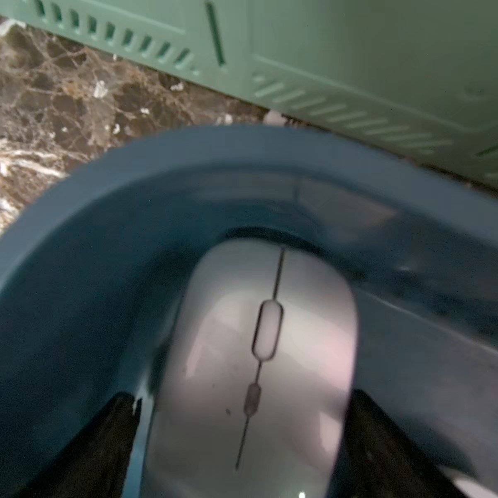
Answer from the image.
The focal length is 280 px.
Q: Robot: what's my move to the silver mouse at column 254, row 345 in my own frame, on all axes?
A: 0.5 centimetres to the right, 3.0 centimetres up and 0.3 centimetres back
